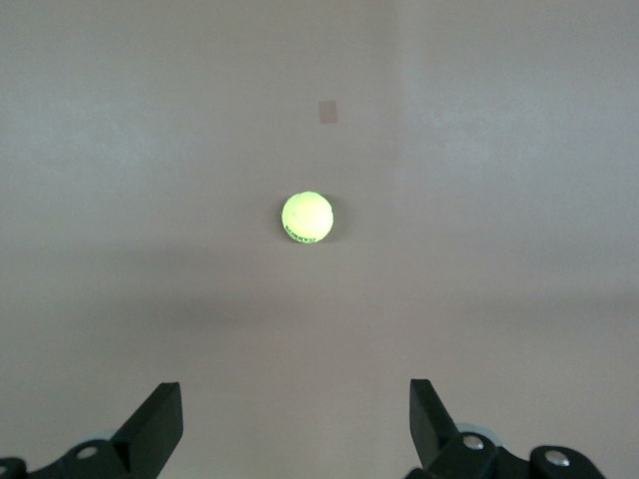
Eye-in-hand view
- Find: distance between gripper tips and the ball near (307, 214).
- approx. 34.5 cm
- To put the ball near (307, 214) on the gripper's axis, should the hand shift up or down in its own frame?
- up
